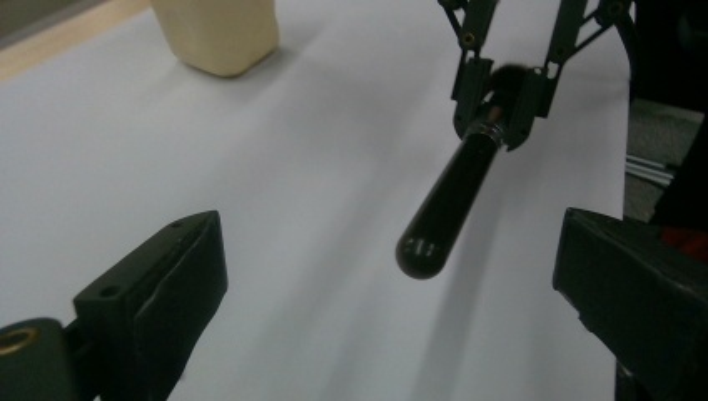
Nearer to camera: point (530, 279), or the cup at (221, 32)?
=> point (530, 279)
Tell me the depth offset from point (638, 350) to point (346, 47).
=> about 11.5 in
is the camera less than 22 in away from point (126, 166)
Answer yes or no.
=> yes
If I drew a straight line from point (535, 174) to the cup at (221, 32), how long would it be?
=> about 10.4 in
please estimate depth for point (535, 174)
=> about 10.3 in
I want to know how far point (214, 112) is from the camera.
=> about 11.7 in
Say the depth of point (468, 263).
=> about 8.5 in
